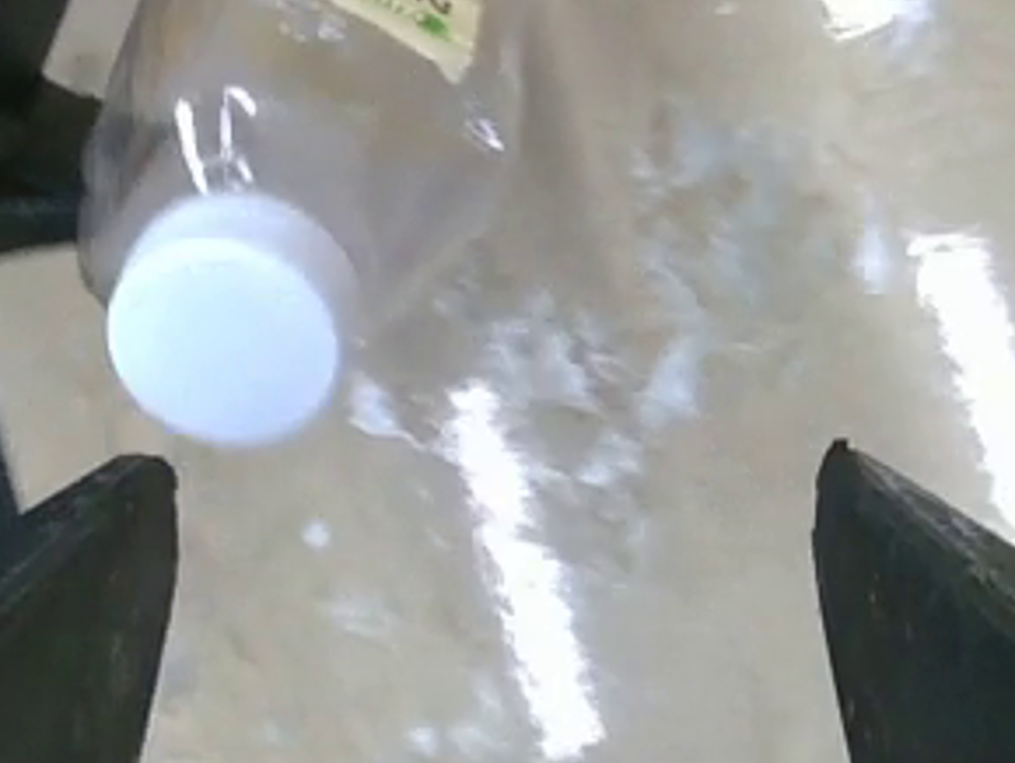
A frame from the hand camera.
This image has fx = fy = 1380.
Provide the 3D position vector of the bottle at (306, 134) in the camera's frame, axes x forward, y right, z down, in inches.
[9.9, -1.4, -1.3]
